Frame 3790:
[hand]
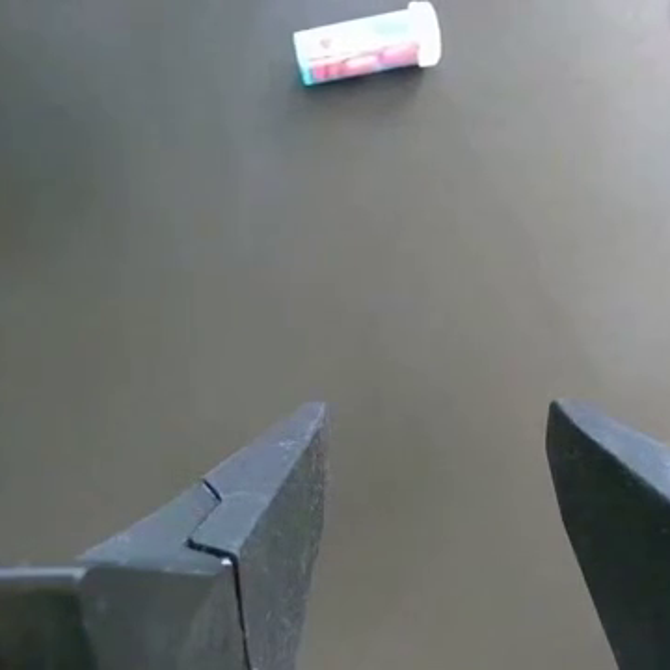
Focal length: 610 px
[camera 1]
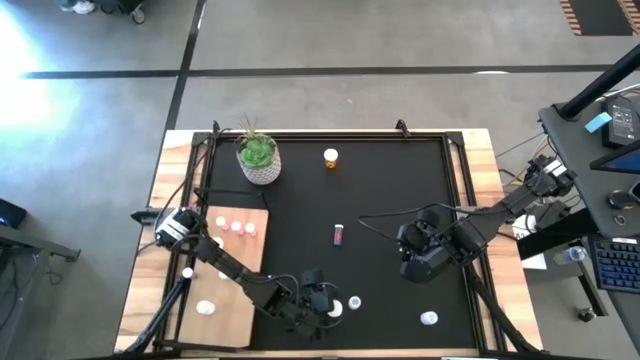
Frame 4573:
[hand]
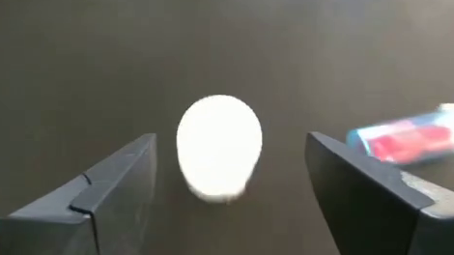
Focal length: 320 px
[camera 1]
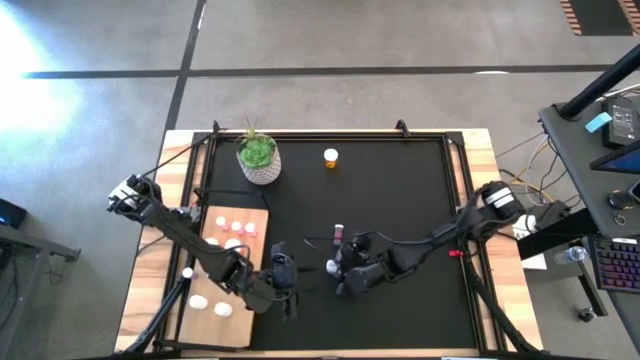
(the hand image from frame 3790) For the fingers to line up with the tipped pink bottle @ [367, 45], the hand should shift 2 centimetres left.
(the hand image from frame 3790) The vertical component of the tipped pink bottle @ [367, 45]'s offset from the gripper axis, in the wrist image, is 8 centimetres up.
